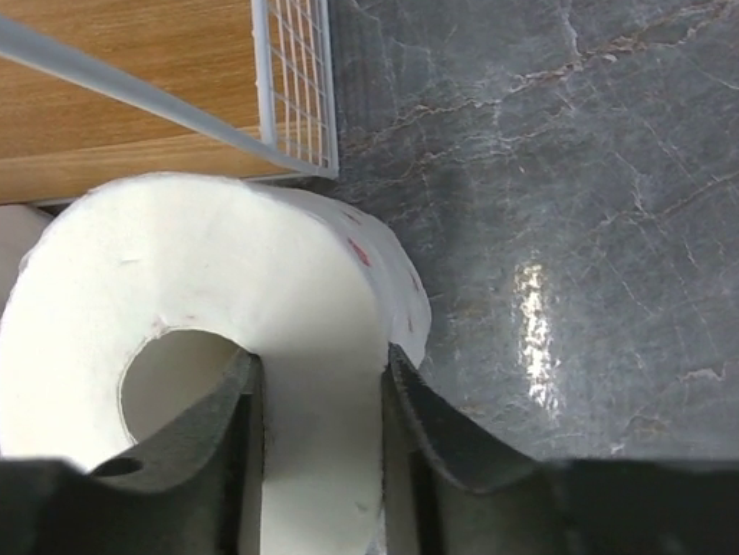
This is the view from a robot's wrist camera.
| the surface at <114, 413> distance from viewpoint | 0.130 m |
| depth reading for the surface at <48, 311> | 0.129 m |
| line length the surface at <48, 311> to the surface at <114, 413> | 0.029 m |
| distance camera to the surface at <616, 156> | 0.219 m |
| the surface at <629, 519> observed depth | 0.032 m |
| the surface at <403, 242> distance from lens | 0.234 m |
